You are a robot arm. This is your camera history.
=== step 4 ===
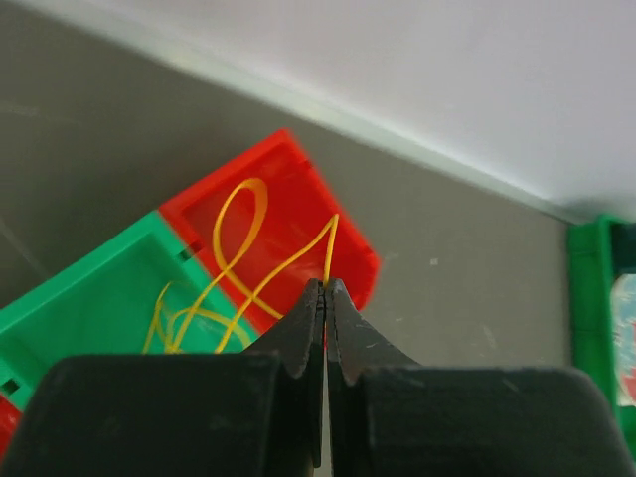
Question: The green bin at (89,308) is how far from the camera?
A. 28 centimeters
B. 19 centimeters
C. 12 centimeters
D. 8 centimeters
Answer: A. 28 centimeters

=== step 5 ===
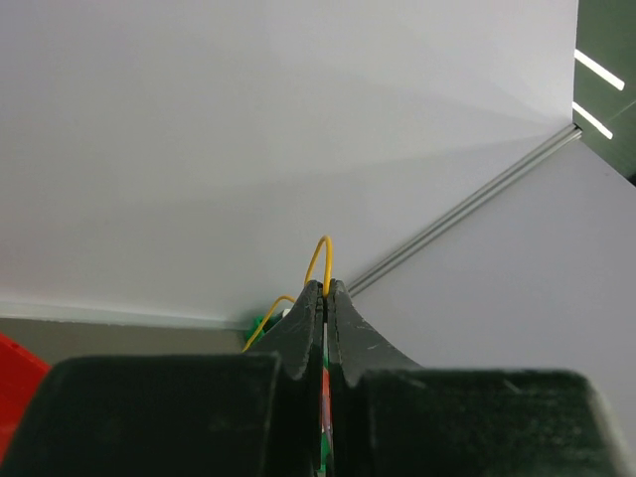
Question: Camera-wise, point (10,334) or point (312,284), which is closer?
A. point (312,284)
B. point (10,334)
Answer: A. point (312,284)

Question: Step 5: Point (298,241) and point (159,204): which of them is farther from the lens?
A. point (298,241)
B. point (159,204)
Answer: A. point (298,241)

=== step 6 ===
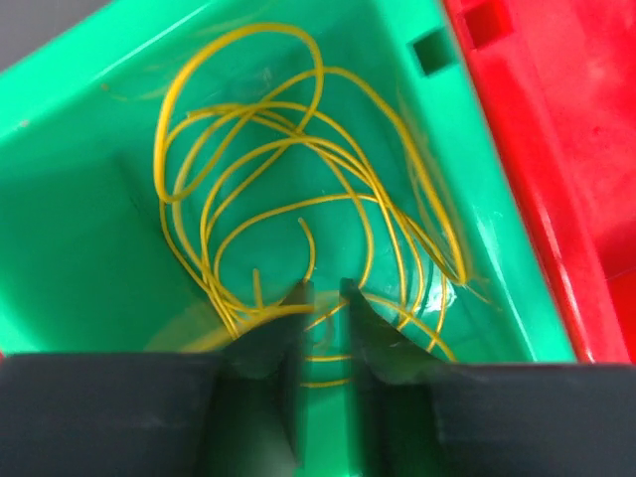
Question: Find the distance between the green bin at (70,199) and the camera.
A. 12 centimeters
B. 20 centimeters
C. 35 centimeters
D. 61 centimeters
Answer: A. 12 centimeters

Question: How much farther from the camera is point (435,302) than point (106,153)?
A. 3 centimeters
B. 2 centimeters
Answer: A. 3 centimeters

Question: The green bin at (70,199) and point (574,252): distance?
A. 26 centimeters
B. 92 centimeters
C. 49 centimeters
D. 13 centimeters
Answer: D. 13 centimeters

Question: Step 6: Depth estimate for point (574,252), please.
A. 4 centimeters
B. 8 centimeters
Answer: B. 8 centimeters

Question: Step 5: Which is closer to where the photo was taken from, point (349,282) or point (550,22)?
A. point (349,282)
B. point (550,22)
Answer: B. point (550,22)

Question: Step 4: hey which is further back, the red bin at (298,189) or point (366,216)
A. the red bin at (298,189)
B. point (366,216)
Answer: B. point (366,216)

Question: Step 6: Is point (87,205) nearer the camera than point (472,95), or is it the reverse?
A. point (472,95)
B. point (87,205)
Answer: A. point (472,95)

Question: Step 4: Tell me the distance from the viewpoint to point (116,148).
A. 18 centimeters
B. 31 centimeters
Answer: B. 31 centimeters

